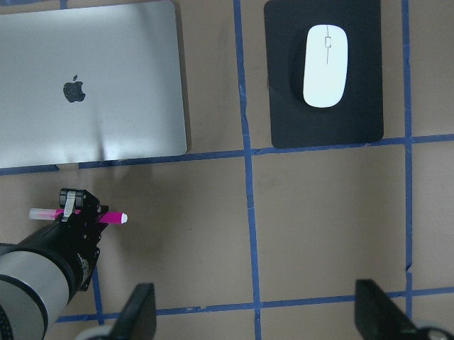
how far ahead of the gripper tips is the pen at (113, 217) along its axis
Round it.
Approximately 27 cm
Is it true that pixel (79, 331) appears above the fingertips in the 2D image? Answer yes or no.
No
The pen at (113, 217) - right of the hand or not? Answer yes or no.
No
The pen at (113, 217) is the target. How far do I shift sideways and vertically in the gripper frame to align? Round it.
17 cm left / 3 cm down
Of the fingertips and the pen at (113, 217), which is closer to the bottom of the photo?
The fingertips
